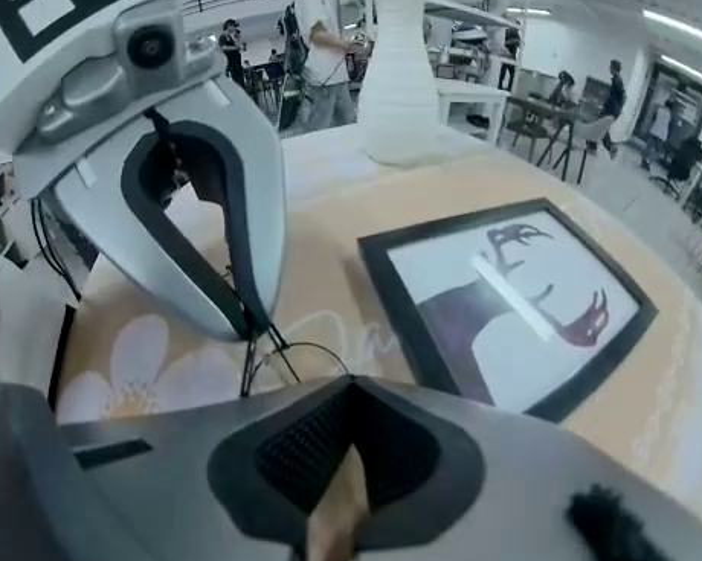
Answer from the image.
> Seen from the camera, which is farther off, point column 533, row 351 or point column 240, row 223? Tell me briefly.
Point column 533, row 351, I'd say.
> Point column 487, row 107 or point column 386, row 354, which one's closer? Tell me briefly.
Point column 386, row 354 is closer.
> What's the distance between point column 409, row 267 and point column 240, row 223? Tell me briefly.
I'd say 106 mm.
> the depth at point column 338, row 337? Tell me briefly.
I'd estimate 135 mm.
> Tell which is farther away: point column 318, row 165 or point column 409, row 267. Tell me briefly.
It would be point column 318, row 165.
> Point column 386, row 354 from point column 338, row 337, distance? Tell me briefly.
They're about 30 mm apart.
> how far away is point column 533, row 351 from point column 318, row 165
Tell me briefly.
Approximately 300 mm.
